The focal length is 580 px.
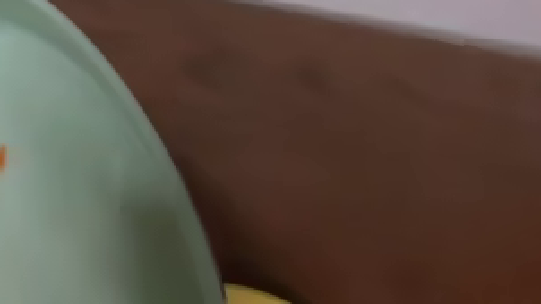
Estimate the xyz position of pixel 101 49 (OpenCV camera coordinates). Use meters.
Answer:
(-0.118, -0.071, 0.401)

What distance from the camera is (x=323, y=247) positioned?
0.355 metres

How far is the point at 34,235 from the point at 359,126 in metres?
0.332

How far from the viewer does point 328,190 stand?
1.266ft

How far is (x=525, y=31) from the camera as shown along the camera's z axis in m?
0.554

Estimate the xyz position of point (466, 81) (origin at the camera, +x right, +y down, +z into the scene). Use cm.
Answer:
(16.7, -6.0, 51.5)

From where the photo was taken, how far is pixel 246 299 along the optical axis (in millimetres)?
287

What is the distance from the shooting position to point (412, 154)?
434 mm

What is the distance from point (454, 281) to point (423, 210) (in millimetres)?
54

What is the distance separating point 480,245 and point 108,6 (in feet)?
1.035

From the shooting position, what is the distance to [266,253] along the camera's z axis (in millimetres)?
339

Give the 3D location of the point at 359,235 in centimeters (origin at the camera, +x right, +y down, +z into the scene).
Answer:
(5.5, 5.3, 36.9)

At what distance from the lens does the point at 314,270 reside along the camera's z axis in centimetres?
34.2

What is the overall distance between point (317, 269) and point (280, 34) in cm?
21.0

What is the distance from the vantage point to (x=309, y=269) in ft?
1.120

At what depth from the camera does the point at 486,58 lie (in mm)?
547

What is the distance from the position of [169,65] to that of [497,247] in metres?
0.258

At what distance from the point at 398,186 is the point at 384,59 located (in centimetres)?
13.4
